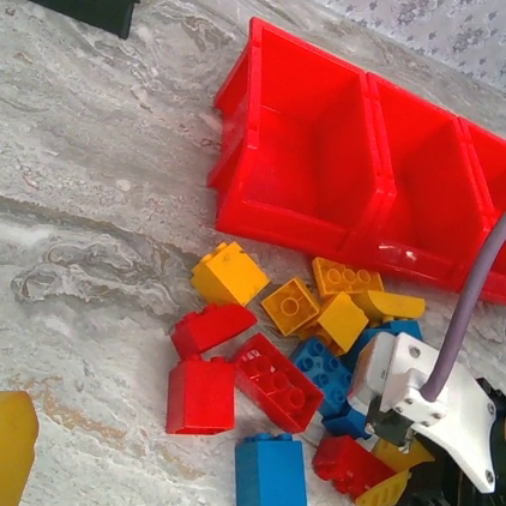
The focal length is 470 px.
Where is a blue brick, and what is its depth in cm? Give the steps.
Location: (271, 485)
Edge pixels: (236, 474), (303, 472)
Apparent size = sqrt((303 - 236)^2 + (474 - 472)^2) = 67 px
Actual size: about 4.1 cm
Distance = focal length * actual size / apparent size = 470 * 4.1 / 67 = 28.8 cm
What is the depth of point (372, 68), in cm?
60.6
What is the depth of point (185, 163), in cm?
38.7
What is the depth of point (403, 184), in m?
0.516
